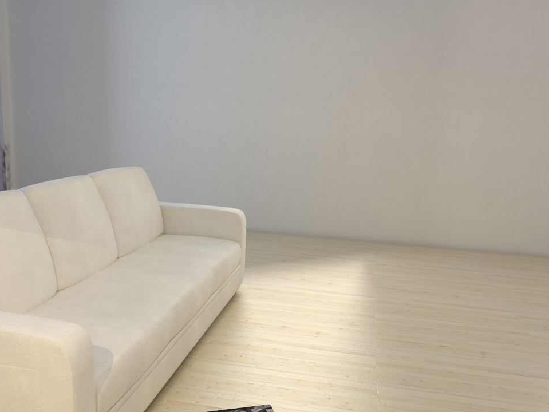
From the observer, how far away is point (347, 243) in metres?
4.99

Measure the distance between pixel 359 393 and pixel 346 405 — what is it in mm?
120

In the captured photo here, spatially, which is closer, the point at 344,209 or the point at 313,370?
the point at 313,370

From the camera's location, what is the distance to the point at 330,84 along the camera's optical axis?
4.94 metres

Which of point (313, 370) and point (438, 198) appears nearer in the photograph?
point (313, 370)

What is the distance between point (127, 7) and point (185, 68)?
858mm

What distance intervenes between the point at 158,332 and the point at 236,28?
3.70 m

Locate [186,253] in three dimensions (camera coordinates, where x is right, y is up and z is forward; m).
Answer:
(-0.53, -0.29, 3.03)

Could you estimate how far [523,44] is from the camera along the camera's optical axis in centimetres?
457

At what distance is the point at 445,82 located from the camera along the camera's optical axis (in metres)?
4.74

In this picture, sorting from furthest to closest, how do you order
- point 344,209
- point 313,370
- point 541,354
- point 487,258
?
1. point 344,209
2. point 487,258
3. point 541,354
4. point 313,370

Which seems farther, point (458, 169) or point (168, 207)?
point (458, 169)

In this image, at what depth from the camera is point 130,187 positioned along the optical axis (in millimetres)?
3146

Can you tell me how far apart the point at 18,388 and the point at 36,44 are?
486 centimetres

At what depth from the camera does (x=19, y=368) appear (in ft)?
4.97

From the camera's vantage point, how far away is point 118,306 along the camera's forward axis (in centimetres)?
220

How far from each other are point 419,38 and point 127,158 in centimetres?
319

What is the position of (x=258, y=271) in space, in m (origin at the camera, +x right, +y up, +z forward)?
(-0.13, -0.52, 4.00)

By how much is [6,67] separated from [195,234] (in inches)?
139

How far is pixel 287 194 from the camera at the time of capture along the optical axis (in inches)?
205

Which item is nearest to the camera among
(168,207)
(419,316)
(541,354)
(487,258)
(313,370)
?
(313,370)

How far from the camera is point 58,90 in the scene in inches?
216

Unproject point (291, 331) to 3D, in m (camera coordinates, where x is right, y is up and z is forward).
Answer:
(0.10, -0.73, 2.93)
